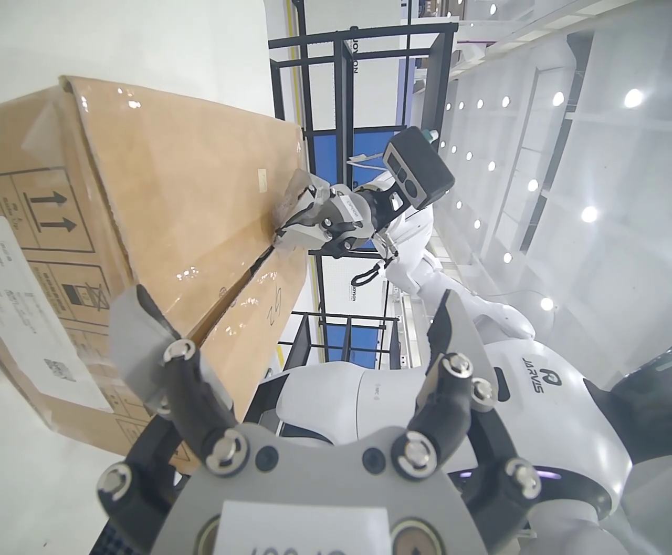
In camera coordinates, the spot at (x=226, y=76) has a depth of 42 cm.
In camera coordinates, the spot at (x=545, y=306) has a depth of 395 cm.
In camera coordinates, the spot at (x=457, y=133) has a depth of 538 cm.
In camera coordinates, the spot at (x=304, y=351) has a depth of 182 cm.
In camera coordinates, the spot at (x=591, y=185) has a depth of 314 cm.
